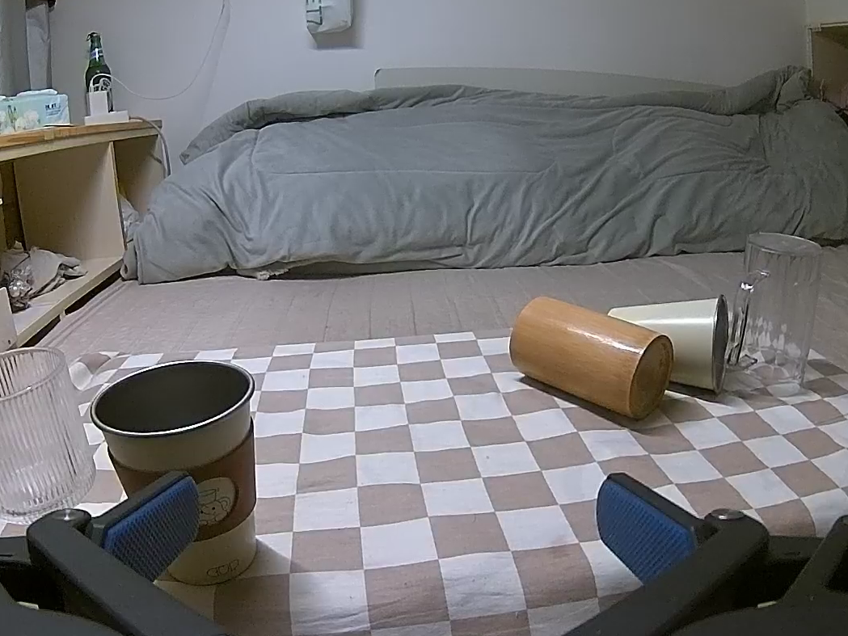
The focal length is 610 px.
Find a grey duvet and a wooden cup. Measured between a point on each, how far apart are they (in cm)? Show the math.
Grey duvet: at (406, 175), depth ~ 118.0 cm
Wooden cup: at (617, 365), depth ~ 42.7 cm
Offset in the image plane ~ 37.6 cm
Depth offset = 118.0 - 42.7 = 75.3 cm
Total distance = sqrt(offset in the image plane**2 + depth offset**2) = sqrt(37.6**2 + 75.3**2) = 84.2 cm
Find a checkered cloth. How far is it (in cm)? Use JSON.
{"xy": [428, 489], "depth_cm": 38.1}
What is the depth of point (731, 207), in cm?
120.3
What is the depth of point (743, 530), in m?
0.087
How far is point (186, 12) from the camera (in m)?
1.319
